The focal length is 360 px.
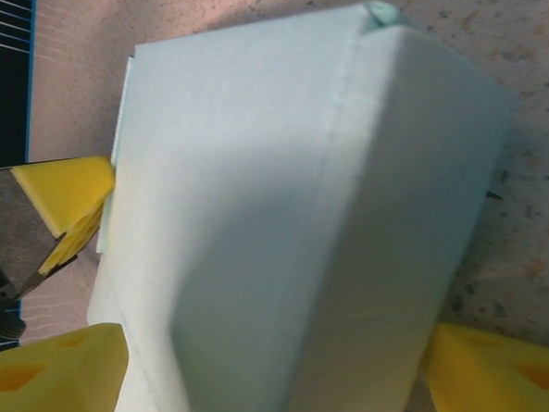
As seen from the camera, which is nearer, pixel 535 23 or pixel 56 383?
pixel 56 383

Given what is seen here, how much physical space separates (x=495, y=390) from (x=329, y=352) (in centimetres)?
3.1

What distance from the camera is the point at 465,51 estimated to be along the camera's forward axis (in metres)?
0.10

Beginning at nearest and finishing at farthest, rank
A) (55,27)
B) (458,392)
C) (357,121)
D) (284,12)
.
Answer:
1. (357,121)
2. (458,392)
3. (284,12)
4. (55,27)

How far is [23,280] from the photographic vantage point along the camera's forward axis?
0.525 ft

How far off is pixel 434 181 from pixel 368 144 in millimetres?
20

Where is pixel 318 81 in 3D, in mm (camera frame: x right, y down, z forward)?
(8, -22, 64)

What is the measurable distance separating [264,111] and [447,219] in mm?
45

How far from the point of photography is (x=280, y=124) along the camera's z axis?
72mm

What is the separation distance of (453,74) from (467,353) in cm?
5.5

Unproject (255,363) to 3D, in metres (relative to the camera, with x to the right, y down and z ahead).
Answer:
(-0.004, 0.031, 0.070)

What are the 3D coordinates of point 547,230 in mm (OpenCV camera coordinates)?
(63, 6, 84)

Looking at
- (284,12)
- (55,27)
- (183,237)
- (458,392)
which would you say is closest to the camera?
(458,392)

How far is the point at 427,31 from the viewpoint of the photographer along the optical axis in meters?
0.11

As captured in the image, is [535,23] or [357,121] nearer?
[357,121]

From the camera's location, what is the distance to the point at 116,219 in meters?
0.16

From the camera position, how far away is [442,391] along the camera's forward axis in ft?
0.28

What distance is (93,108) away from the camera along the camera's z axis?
326 mm

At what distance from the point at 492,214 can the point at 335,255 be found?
2.17 inches

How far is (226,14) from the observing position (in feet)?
0.59

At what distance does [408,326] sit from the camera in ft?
0.26

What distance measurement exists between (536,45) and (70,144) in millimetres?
404

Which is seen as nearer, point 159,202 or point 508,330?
point 508,330
